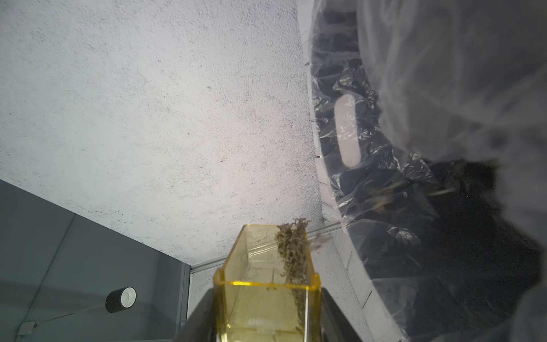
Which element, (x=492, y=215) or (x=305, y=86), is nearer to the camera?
(x=492, y=215)

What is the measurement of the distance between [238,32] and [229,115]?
0.140m

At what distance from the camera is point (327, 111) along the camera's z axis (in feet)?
0.686

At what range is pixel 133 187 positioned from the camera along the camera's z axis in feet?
1.605

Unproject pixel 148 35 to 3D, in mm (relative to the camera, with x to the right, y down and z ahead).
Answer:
(-180, -203, 283)

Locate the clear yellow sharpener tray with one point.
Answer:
(267, 284)

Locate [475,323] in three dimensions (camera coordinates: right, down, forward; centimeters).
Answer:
(15.0, 9.6, 13.8)

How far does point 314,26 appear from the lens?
0.487 feet

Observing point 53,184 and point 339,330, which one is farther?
point 53,184

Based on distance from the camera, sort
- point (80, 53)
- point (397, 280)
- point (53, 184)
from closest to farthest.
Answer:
point (397, 280), point (80, 53), point (53, 184)

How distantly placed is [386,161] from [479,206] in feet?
0.316

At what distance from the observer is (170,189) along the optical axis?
52.6 centimetres

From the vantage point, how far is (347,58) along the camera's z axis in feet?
0.549

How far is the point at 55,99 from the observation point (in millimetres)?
319

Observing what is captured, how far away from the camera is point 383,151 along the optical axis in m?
0.214

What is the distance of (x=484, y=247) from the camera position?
176mm

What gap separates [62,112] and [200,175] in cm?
27.0

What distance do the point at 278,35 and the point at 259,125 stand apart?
0.536 ft
